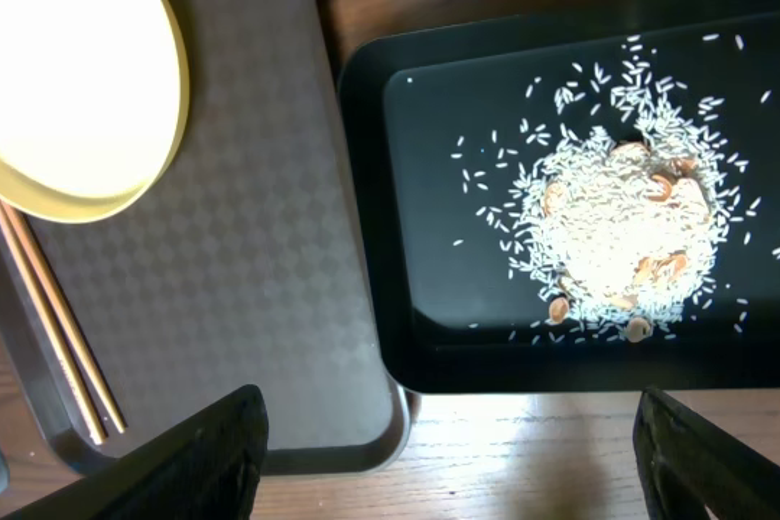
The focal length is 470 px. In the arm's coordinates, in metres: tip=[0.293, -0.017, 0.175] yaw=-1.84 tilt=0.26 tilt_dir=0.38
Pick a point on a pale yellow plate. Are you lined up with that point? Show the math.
Pale yellow plate: at (88, 70)
Going straight down, the gripper lands at: (497, 249)
Gap right in the picture ~ -0.258 m
Gap up in the picture ~ 0.104 m
Picture right, in the arm's axes = (cos(yaw), sin(yaw)) = (cos(-1.84), sin(-1.84)) = (-0.266, -0.964)
Picture up, in the arm's axes = (-sin(yaw), cos(yaw)) = (0.964, -0.266)
Move = gap right * picture right + gap up * picture up = -0.258 * (-0.266, -0.964) + 0.104 * (0.964, -0.266) = (0.169, 0.221) m
New position = tip + move = (0.293, -0.017) + (0.169, 0.221) = (0.462, 0.204) m
Length of the move = sqrt(0.169**2 + 0.221**2) = 0.278 m
Lined up (within 0.02 m)? 0.278 >= 0.02, so no
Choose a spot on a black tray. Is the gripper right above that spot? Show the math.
Black tray: at (435, 84)
Going straight down, the gripper lands at: (497, 249)
Gap right in the picture ~ -0.036 m
Gap up in the picture ~ 0.091 m
Picture right, in the arm's axes = (cos(yaw), sin(yaw)) = (cos(-1.84), sin(-1.84)) = (-0.266, -0.964)
Picture up, in the arm's axes = (-sin(yaw), cos(yaw)) = (0.964, -0.266)
Move = gap right * picture right + gap up * picture up = -0.036 * (-0.266, -0.964) + 0.091 * (0.964, -0.266) = (0.097, 0.010) m
New position = tip + move = (0.293, -0.017) + (0.097, 0.010) = (0.390, -0.007) m
Length of the move = sqrt(0.097**2 + 0.010**2) = 0.098 m
Lined up (within 0.02 m)? 0.098 >= 0.02, so no
